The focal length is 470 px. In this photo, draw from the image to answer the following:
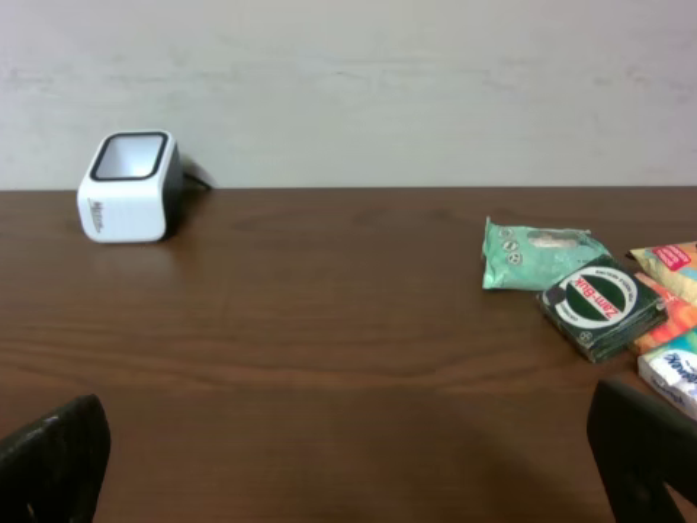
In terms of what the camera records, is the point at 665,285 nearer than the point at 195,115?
Yes

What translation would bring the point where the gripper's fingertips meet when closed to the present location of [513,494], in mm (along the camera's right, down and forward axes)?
(92, 93, 164)

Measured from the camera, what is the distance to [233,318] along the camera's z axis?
39.3 cm

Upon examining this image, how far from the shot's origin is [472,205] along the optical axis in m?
0.575

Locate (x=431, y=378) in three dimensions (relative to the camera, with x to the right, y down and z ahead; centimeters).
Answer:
(5.9, 8.2, 33.4)

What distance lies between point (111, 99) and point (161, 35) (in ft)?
0.344

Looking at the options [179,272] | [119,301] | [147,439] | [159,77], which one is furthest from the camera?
[159,77]

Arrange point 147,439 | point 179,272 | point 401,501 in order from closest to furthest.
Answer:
point 401,501
point 147,439
point 179,272

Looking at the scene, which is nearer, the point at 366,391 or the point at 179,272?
the point at 366,391

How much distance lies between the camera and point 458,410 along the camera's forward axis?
0.310m

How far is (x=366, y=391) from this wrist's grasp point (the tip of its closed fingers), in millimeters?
236

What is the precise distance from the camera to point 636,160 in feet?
1.991

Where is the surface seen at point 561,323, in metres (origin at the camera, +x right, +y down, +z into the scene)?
(0.162, 0.047, 0.361)

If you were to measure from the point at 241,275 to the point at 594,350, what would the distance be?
11.97 inches

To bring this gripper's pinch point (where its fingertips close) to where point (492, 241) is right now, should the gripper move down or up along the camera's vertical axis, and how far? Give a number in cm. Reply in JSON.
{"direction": "up", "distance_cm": 5.2}

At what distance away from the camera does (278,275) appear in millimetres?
449

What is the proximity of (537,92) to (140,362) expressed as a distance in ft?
1.706

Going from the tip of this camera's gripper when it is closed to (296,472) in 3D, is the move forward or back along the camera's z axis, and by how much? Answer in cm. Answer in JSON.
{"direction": "forward", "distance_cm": 17.6}

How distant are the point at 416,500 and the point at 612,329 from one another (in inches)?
7.50

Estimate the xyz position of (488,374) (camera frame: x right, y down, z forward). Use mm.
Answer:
(99, 80, 336)

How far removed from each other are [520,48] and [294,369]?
44.7 centimetres

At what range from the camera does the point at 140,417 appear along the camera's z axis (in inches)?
12.04

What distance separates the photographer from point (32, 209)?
1.916 feet

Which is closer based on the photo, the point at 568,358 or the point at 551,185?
the point at 568,358

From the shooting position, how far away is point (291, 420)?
0.304 metres

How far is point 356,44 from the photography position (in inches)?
21.16
